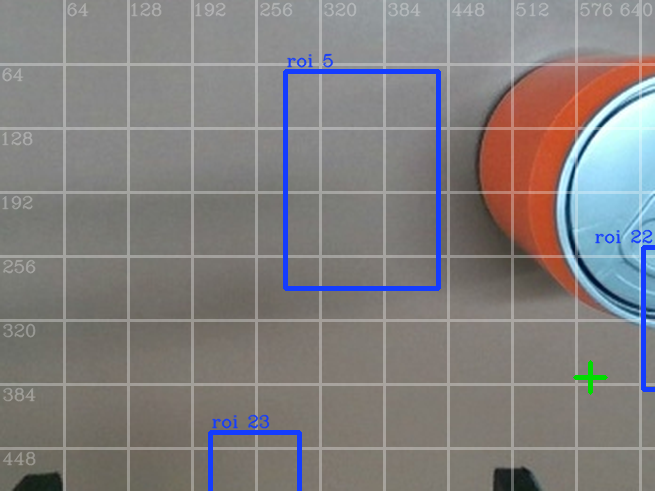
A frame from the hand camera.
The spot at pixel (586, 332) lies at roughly 27.1 inches from the camera.
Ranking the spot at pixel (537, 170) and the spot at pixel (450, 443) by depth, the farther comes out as the spot at pixel (450, 443).
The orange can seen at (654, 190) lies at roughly 17.7 inches from the camera.
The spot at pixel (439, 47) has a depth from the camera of 24.5 inches.
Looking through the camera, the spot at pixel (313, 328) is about 27.2 inches away.
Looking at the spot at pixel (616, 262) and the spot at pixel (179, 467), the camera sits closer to the spot at pixel (616, 262).
